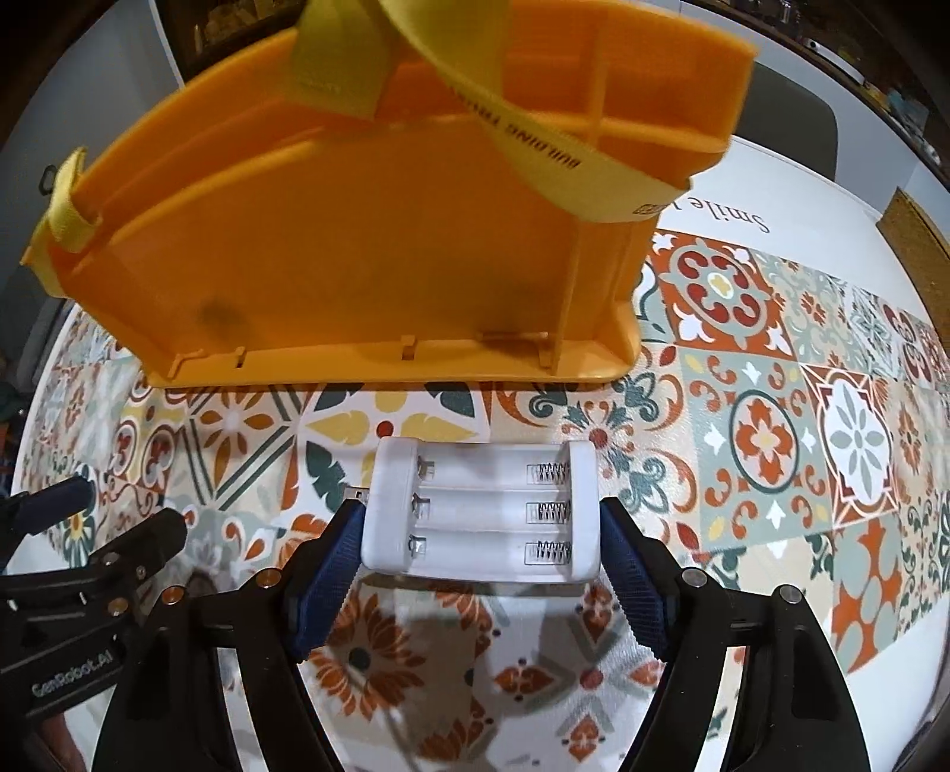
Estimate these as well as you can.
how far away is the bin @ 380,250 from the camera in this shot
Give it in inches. 4.0 inches
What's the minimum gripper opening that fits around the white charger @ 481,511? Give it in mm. 45 millimetres
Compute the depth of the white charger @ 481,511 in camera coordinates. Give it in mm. 114 millimetres
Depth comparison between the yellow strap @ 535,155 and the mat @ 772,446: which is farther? The mat
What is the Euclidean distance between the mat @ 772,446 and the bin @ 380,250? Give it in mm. 192 millimetres
